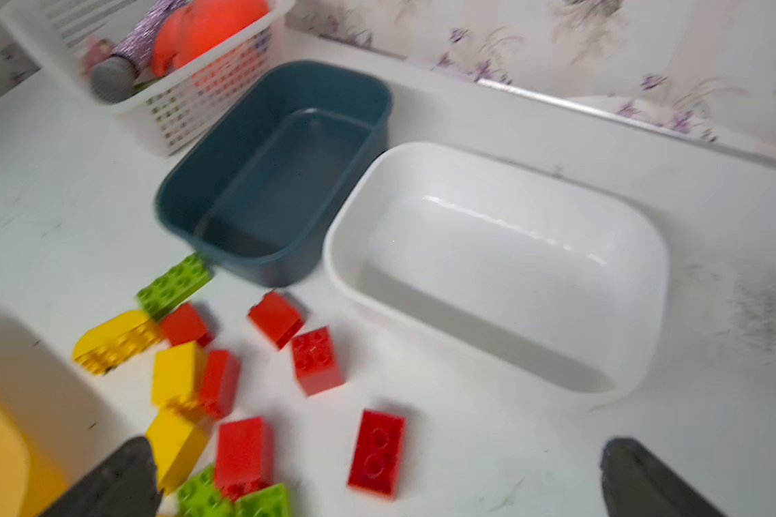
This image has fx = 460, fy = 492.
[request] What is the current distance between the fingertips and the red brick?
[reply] 10.1 in
